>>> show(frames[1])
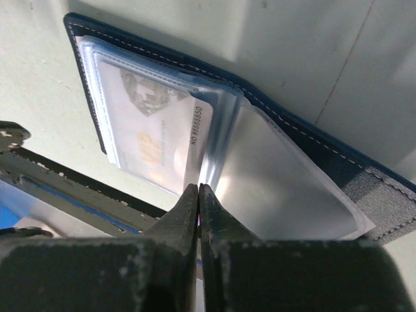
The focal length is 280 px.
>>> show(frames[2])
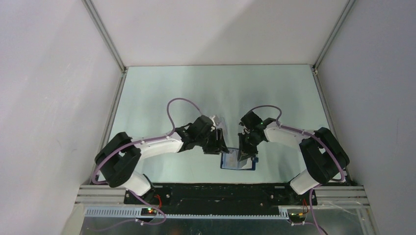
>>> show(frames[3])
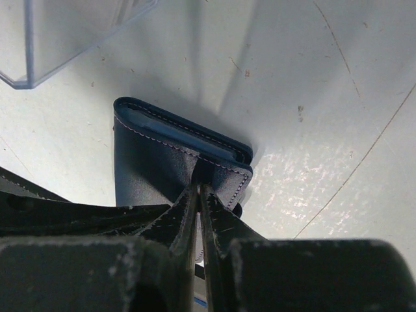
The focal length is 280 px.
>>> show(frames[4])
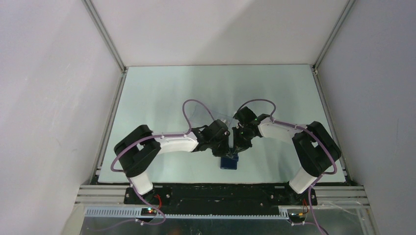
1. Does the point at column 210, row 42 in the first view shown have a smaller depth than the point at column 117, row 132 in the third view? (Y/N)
Y
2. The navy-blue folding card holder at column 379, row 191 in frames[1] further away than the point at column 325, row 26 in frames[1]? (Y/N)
Y
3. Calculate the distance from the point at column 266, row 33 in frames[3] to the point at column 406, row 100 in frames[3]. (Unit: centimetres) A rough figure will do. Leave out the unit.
5
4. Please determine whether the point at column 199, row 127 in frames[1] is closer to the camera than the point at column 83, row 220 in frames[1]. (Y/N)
Y
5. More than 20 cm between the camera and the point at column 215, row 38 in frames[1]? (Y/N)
N
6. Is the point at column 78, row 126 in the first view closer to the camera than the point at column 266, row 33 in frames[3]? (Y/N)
N
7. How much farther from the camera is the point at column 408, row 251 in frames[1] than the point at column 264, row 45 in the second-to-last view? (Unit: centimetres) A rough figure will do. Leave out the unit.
4
